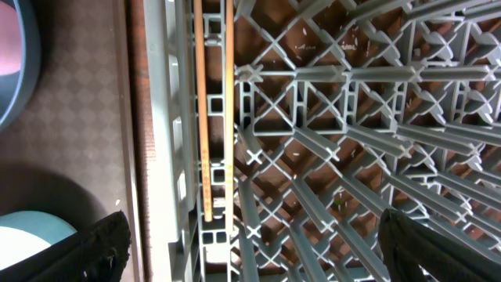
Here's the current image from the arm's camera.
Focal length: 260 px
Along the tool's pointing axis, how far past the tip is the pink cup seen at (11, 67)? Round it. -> About 14 cm
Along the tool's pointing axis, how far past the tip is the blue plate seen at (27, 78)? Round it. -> About 11 cm
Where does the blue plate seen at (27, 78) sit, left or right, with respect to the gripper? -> Left
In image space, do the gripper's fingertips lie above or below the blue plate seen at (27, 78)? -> Below
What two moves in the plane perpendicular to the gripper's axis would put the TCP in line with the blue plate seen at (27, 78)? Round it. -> 16 cm to the left, then 4 cm up
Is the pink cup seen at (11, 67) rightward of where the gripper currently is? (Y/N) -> N
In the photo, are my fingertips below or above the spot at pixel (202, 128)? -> Below
